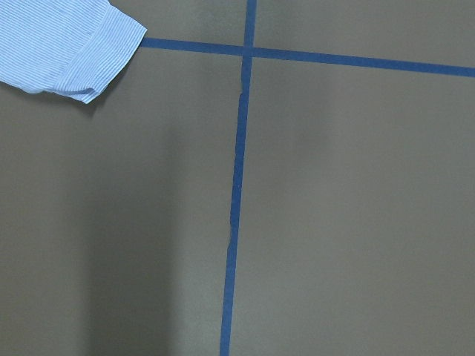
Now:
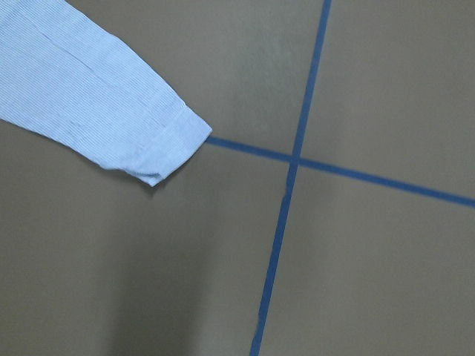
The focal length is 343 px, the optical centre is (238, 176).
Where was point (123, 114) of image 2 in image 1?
[39, 26]
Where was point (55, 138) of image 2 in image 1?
out of view
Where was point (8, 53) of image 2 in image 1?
out of view
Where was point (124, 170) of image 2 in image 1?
[51, 90]
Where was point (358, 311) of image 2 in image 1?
[335, 205]
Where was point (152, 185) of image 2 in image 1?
[86, 102]
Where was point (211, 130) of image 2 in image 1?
[145, 29]
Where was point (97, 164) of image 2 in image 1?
[19, 88]
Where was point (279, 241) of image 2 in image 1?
[242, 145]
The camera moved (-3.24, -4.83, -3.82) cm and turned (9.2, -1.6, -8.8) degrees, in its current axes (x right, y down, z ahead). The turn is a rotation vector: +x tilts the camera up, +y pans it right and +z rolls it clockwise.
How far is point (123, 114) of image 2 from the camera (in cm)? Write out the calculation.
In image 1: (39, 26)
Lens distortion: small
With the camera's turn undone = (39, 26) rotated by (-9.2, 1.6, 8.8) degrees = (82, 64)
Parallax in y = 64 - 114 = -50 px
Pixels from centre = 64 - 176 = -112 px
Depth = (focal length · move down - pixels from centre · move ahead) / parallax = (343 · (-4.83) - (-112) · (-3.82)) / (-50) = (-1656.69 - 427.84) / (-50) = -2084.53 / (-50) = 41.7 cm
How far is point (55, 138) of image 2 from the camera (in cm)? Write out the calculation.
In image 1: out of view, so can't triangulate
Depth by eye ≈ 40.5 cm
